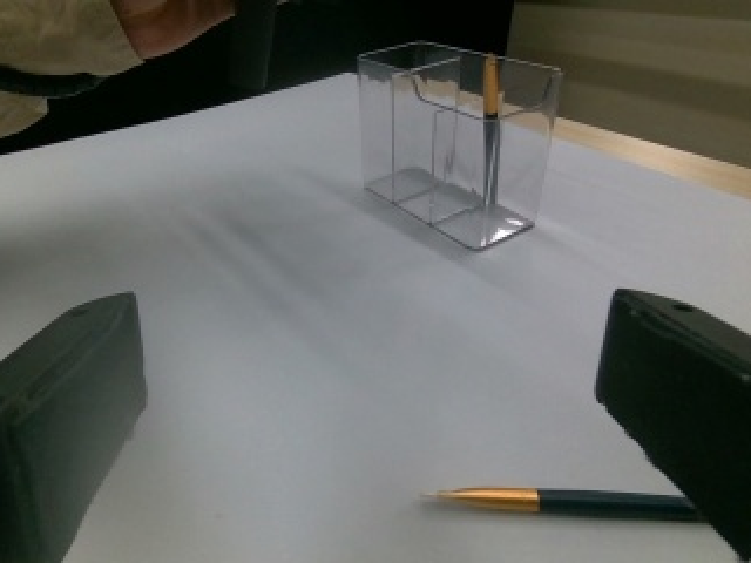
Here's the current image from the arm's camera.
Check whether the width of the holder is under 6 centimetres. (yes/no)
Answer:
No
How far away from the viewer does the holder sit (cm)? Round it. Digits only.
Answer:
30
